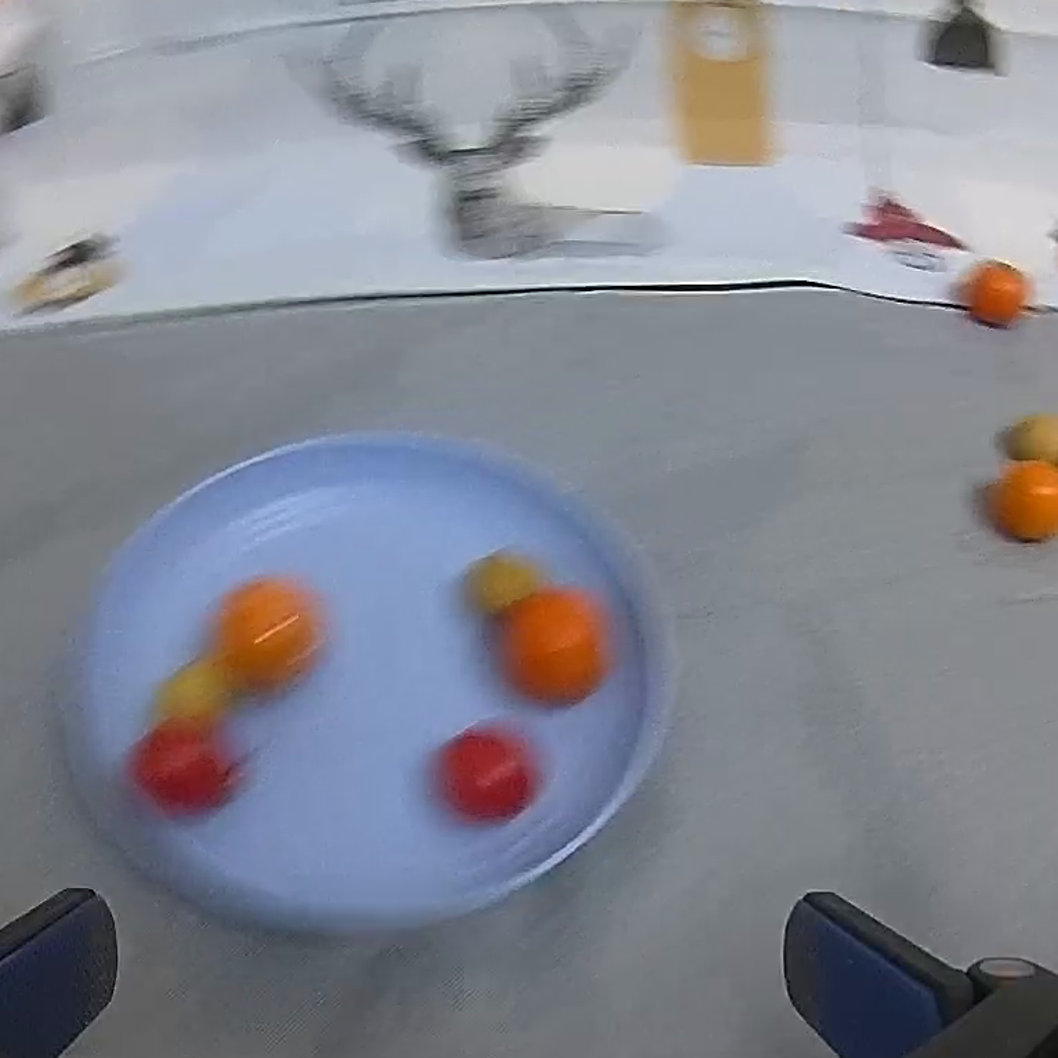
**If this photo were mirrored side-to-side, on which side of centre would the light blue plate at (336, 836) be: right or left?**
Right.

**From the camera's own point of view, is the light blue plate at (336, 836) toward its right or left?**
Left.

